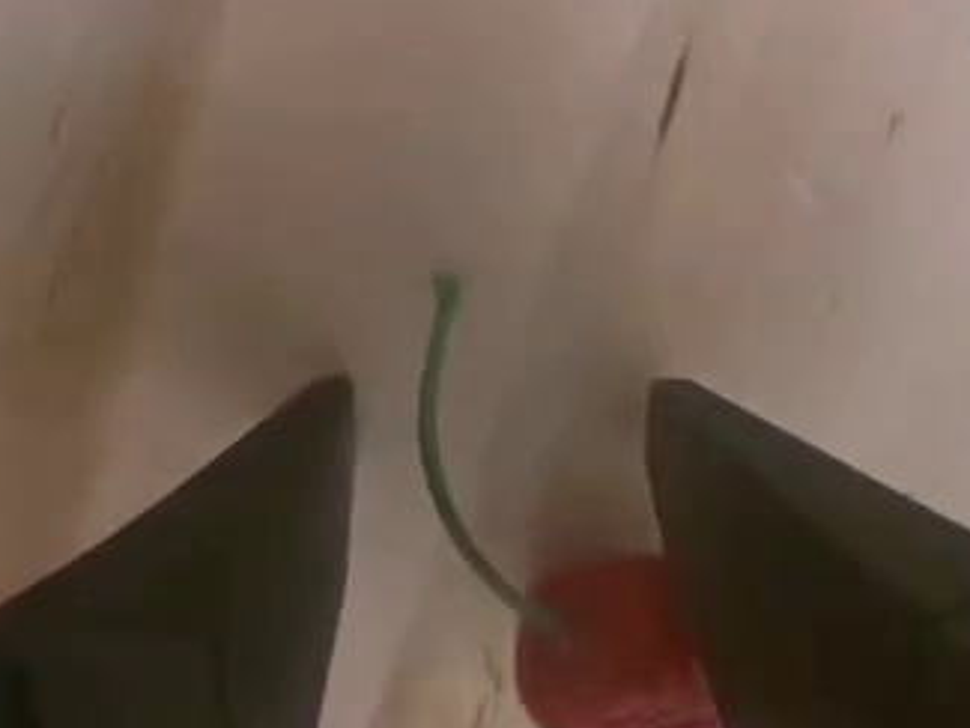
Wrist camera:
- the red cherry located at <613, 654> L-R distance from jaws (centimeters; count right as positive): 1
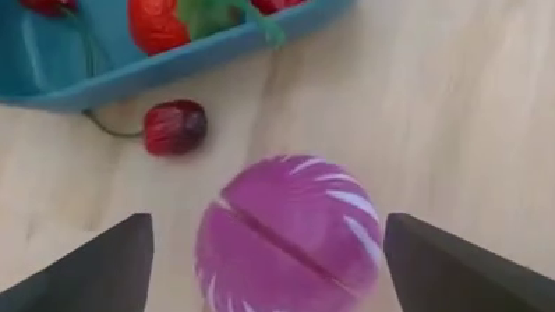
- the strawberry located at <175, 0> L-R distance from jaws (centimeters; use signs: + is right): -3
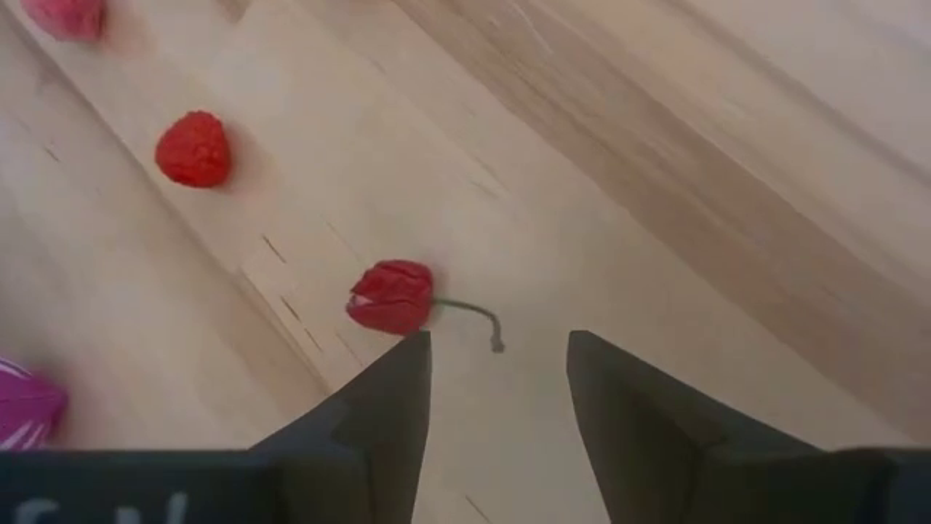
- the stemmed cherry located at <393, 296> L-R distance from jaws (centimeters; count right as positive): -3
